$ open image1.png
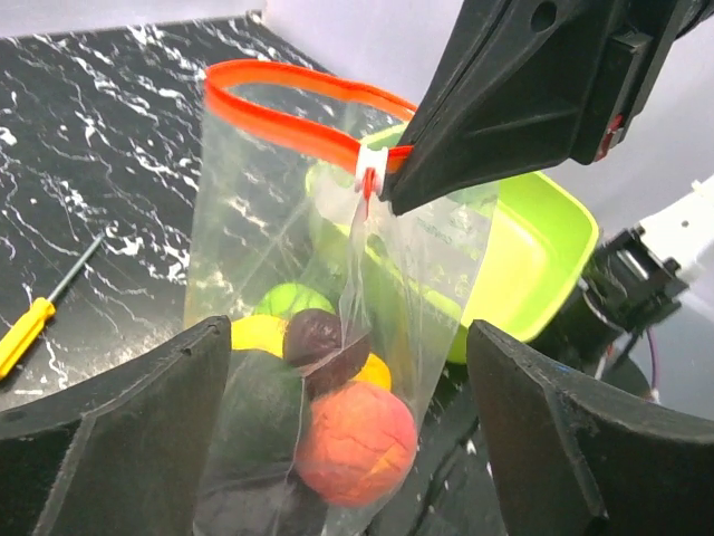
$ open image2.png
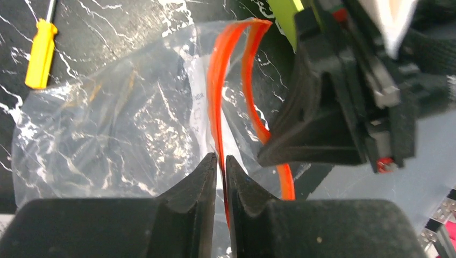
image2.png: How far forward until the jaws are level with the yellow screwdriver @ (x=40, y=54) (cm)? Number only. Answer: 12.6
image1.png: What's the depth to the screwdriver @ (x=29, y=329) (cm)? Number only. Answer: 34.9
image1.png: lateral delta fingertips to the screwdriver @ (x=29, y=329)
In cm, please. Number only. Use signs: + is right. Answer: -23.4
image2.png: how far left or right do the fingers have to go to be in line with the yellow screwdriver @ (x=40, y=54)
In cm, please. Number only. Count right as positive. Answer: -18.3
